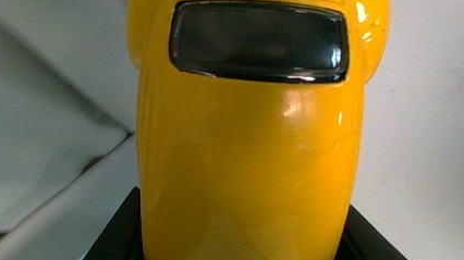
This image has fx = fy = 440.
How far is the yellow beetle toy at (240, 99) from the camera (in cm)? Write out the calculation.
Actual span ~ 3.6 cm
Edge pixels: (138, 99), (363, 99)
Span in the image = 363 - 138 = 225 px
Depth = focal length * actual span / span in the image = 440 * 3.6 / 225 = 7.0 cm
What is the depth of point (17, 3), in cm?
15.9
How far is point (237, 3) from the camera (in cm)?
6.7
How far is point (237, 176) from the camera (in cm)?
6.7
